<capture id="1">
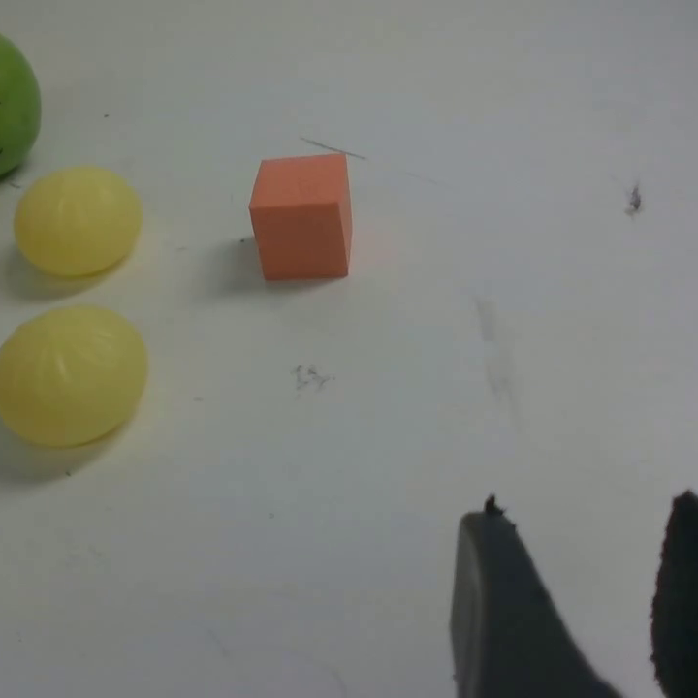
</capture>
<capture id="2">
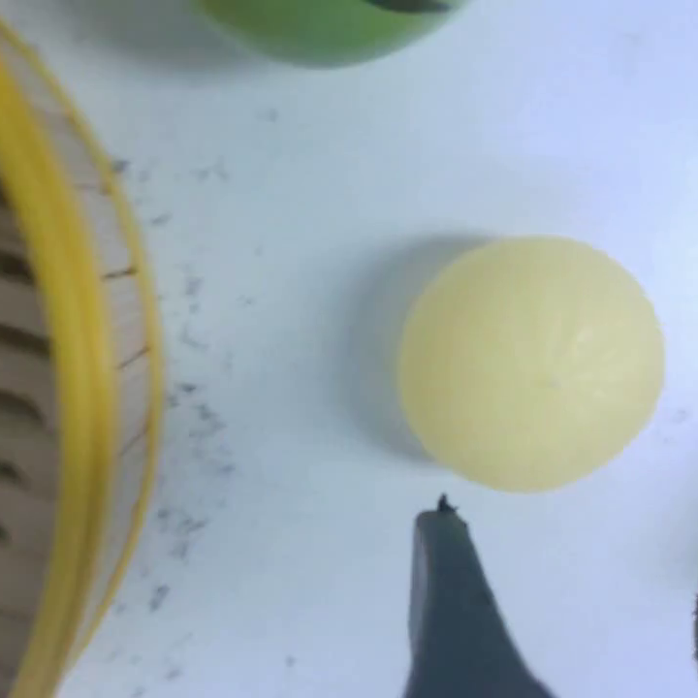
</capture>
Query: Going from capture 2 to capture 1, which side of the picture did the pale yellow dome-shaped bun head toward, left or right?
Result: Left.
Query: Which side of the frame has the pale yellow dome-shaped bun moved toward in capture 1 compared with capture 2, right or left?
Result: Left.
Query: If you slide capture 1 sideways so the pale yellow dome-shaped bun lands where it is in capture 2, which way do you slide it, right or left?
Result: Right.
